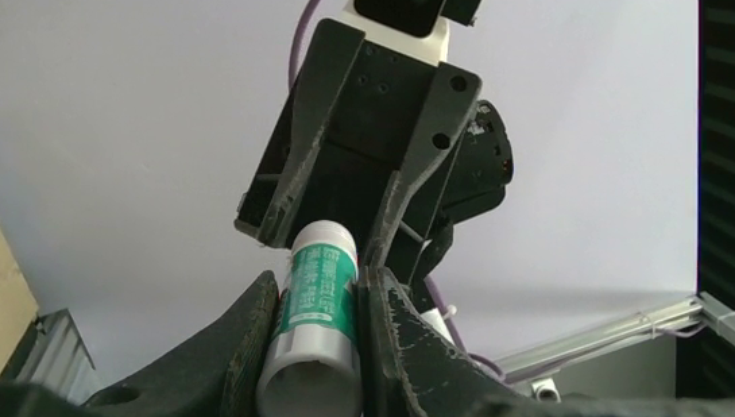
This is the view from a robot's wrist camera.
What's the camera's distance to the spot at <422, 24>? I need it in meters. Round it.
Approx. 0.28 meters.
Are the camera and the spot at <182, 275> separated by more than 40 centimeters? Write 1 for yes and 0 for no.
1
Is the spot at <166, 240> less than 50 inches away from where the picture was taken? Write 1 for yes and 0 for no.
1
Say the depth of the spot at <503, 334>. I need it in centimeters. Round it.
Approx. 91 centimeters.
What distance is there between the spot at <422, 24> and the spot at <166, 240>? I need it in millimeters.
Approx. 571 millimeters.
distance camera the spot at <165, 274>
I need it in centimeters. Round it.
Approx. 77 centimeters.
